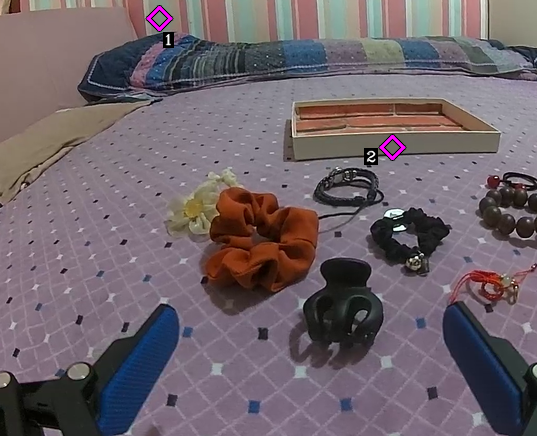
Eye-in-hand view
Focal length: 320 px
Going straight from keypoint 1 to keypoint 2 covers 187.7 cm.
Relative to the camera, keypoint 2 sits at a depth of 42.3 cm.
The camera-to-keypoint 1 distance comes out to 163.6 cm.
